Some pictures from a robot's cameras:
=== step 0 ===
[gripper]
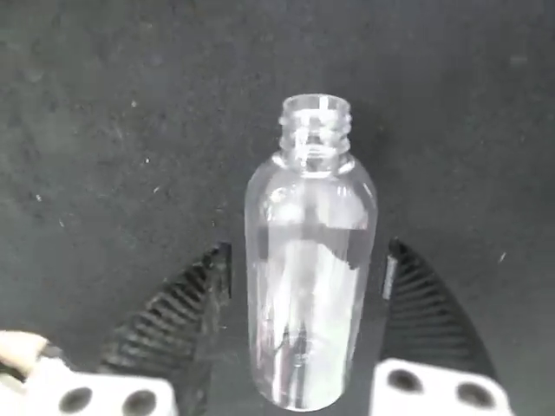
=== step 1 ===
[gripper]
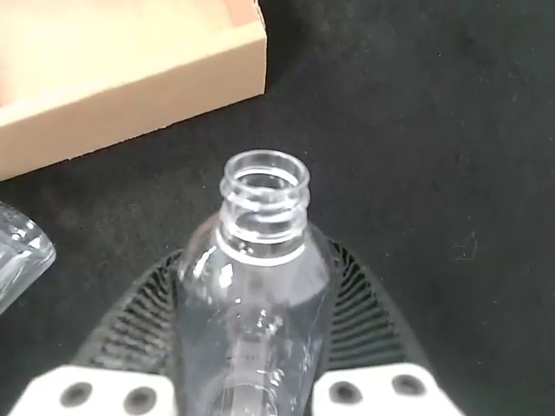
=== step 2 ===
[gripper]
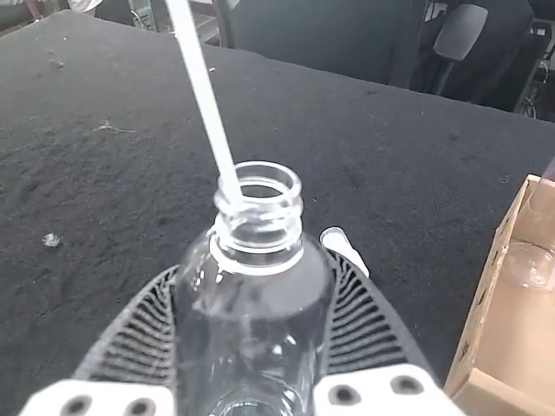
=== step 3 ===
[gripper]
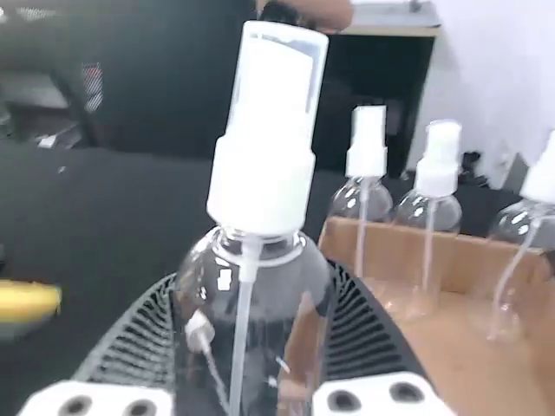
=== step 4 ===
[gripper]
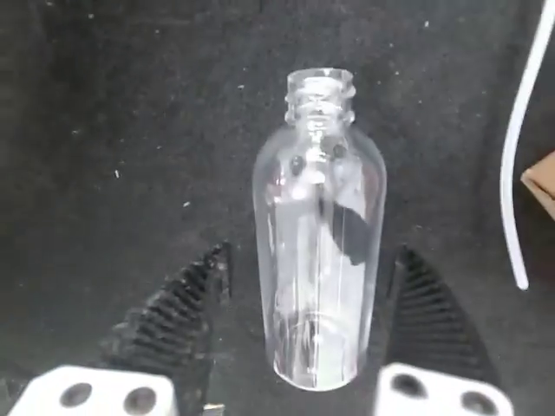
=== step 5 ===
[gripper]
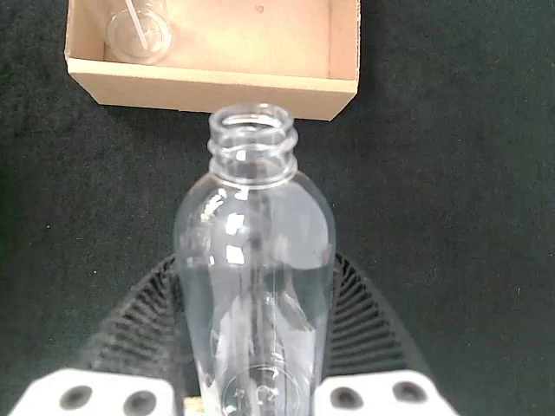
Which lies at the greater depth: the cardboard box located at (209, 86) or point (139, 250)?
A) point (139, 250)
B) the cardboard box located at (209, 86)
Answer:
A
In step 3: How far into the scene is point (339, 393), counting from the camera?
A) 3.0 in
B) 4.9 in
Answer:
A
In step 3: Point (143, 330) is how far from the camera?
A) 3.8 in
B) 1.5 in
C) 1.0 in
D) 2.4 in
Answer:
A
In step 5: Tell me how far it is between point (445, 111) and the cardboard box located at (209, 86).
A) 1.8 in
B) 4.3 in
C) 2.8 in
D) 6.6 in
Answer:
D
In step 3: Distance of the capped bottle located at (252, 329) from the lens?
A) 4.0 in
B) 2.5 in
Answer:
A
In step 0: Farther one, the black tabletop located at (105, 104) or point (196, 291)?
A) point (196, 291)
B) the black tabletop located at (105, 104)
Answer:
B
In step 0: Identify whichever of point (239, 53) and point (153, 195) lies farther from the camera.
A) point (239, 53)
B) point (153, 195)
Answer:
B
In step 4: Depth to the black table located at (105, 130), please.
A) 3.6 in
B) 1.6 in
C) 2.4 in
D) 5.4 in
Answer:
D
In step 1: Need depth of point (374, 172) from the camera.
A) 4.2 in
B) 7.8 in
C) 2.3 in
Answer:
B
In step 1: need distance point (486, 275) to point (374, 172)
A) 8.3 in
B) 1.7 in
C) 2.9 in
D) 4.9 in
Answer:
C
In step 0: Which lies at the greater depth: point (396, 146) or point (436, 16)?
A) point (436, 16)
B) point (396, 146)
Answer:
B
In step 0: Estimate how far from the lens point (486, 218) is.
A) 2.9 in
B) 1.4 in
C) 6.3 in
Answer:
C
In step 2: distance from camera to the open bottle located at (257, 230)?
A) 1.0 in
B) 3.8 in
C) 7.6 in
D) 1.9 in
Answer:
B
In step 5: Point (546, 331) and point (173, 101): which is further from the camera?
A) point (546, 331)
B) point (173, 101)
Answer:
A
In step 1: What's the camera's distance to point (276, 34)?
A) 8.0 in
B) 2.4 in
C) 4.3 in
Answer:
A
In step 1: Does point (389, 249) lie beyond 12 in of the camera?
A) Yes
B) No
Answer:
B
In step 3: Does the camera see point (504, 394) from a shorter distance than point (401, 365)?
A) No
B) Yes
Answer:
A
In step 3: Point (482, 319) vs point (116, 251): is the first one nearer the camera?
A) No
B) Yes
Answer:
B
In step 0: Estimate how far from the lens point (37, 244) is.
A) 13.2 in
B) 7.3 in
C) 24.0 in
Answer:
B
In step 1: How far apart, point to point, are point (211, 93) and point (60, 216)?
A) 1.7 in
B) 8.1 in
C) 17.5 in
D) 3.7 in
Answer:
D
